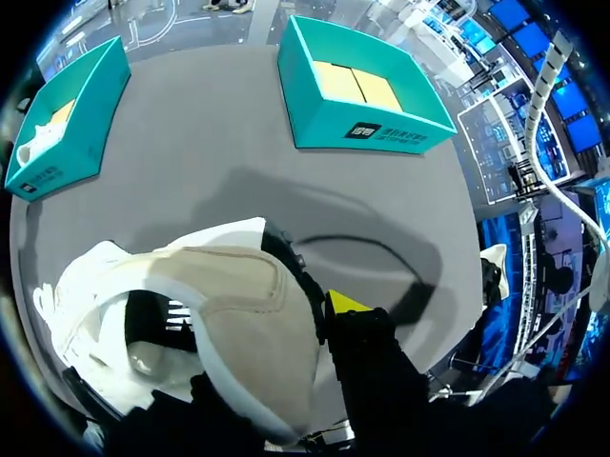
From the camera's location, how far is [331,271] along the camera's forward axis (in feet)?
1.111

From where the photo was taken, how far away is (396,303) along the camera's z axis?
370 millimetres

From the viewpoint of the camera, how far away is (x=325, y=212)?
356 mm

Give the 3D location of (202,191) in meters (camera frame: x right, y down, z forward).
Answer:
(-0.173, -0.045, 0.293)

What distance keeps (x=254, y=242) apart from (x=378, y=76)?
661 millimetres

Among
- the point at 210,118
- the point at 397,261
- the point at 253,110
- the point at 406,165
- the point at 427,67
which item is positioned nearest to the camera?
the point at 210,118

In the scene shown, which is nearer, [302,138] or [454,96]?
[302,138]

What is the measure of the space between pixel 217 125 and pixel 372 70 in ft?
1.590

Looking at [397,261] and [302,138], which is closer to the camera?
[302,138]

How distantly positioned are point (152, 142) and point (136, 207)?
0.410ft

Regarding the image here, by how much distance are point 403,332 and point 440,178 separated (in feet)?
1.439

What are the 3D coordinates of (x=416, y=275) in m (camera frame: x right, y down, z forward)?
(0.241, 0.128, 0.401)

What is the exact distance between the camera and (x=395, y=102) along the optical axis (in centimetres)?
49.4

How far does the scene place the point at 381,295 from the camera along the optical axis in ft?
1.189

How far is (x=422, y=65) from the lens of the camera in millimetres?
2352

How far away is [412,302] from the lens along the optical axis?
1.264ft

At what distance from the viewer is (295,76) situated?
11.84 inches
